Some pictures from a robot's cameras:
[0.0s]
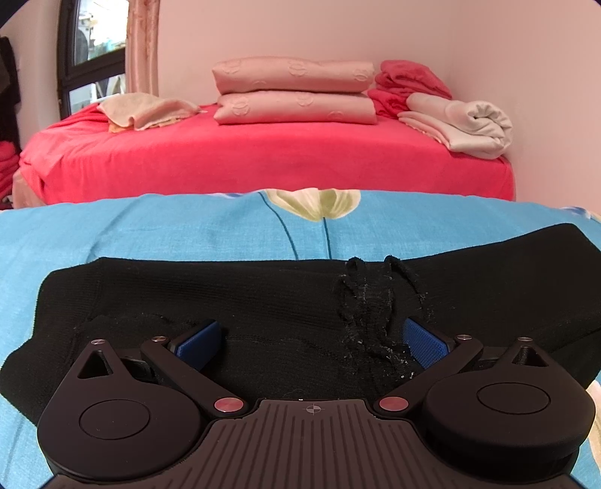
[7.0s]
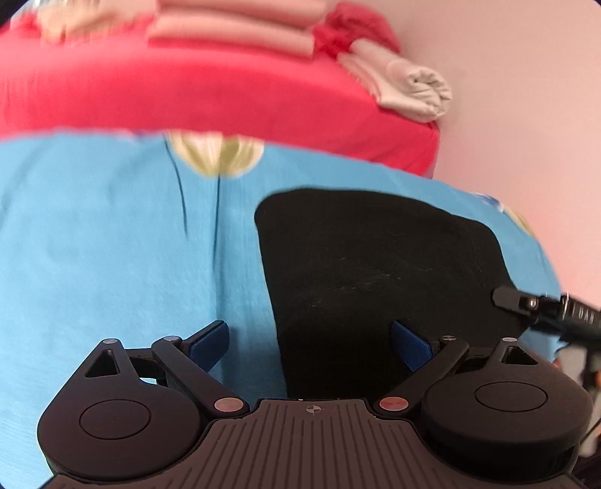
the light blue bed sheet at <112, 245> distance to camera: 16 centimetres
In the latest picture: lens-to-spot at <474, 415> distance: 5 centimetres
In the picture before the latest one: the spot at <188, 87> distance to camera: 109 centimetres
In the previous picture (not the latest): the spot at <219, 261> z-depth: 19 centimetres
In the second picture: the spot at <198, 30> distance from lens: 50 centimetres
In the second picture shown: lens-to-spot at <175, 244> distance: 18 centimetres
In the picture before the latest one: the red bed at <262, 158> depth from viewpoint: 66 centimetres
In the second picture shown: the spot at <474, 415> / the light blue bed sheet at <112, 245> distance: 22 centimetres
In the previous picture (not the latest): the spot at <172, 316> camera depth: 15 centimetres
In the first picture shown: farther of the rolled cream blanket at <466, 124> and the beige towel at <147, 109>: the beige towel
